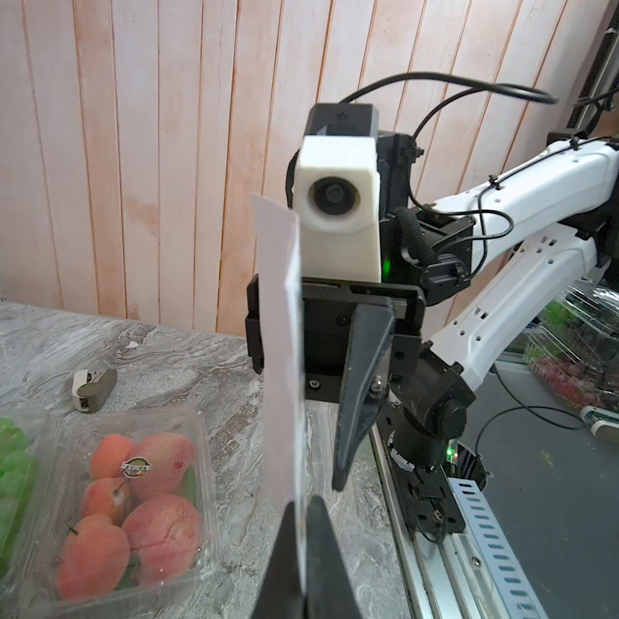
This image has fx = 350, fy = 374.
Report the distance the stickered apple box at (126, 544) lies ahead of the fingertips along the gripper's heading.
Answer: Approx. 9.9 cm.
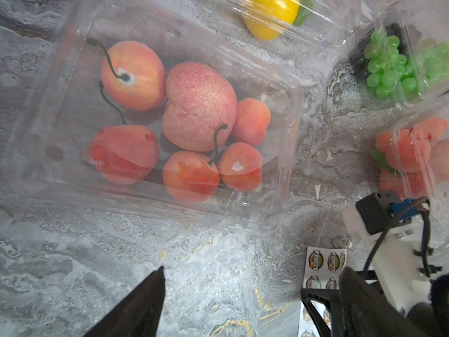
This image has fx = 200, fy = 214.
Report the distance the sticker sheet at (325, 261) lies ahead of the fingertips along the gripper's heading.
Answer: Approx. 11.5 cm.
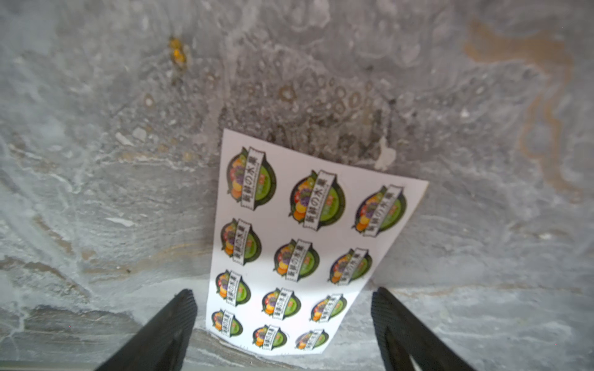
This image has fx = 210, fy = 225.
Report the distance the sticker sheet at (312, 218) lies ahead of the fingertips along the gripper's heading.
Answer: Approx. 0.6 cm.
